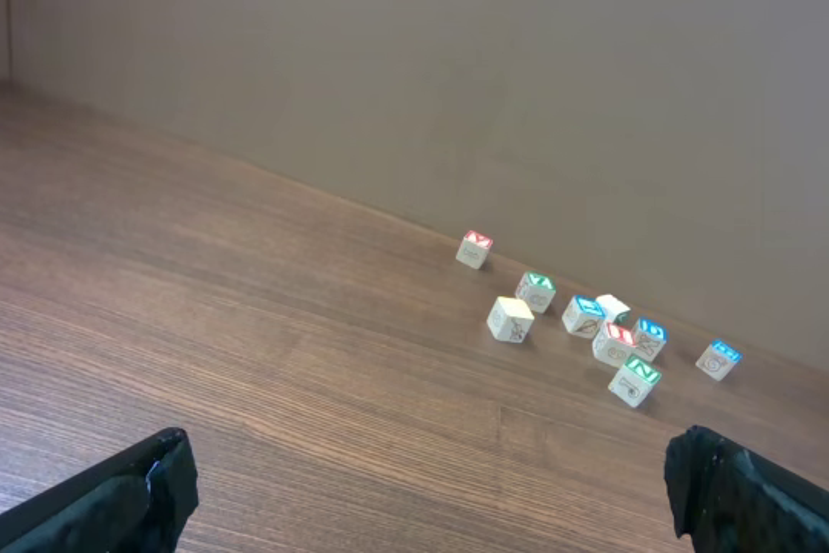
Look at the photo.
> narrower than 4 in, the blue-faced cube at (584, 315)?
yes
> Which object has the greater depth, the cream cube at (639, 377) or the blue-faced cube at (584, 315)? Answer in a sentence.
Checking the cream cube at (639, 377) against the blue-faced cube at (584, 315), the farther from the camera turns out to be the blue-faced cube.
